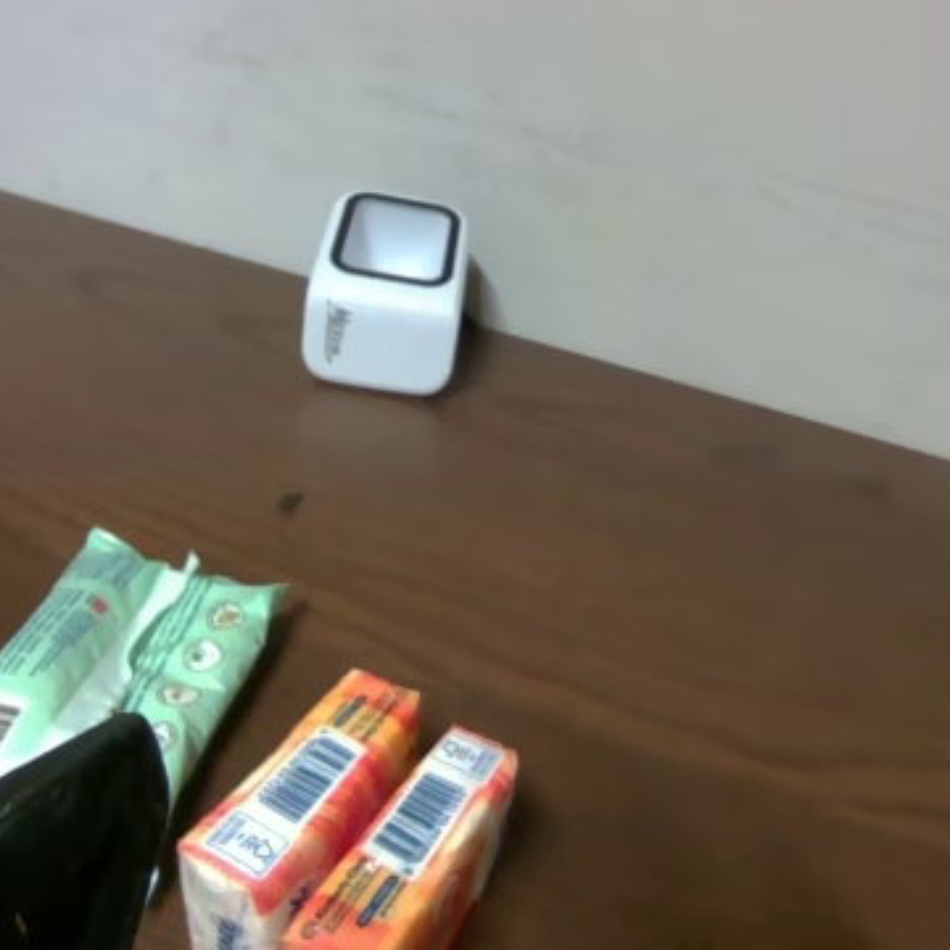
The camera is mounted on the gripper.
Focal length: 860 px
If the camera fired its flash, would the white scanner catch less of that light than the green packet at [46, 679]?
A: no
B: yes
B: yes

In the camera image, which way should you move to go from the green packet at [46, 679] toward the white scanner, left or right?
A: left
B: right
B: right

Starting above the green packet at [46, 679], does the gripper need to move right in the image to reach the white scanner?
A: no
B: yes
B: yes

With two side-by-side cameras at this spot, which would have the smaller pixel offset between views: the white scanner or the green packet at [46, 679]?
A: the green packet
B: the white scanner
B: the white scanner

